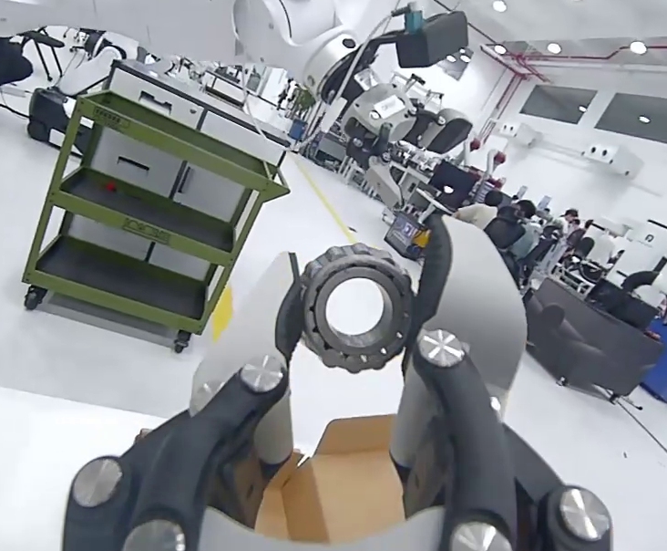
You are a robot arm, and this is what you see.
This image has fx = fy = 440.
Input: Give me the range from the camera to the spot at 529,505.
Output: Roughly 0.072m.
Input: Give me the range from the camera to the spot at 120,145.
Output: Roughly 1.628m.
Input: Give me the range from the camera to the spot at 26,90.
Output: Roughly 3.199m.
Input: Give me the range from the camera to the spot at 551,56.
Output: Roughly 6.850m.
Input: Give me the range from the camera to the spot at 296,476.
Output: Roughly 0.585m.
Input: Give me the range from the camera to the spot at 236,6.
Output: Roughly 0.417m.
